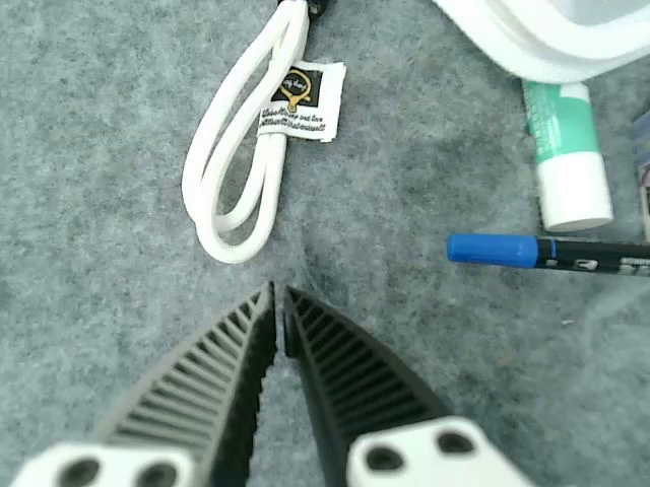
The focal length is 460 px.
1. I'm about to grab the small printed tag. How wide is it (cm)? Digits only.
2.4
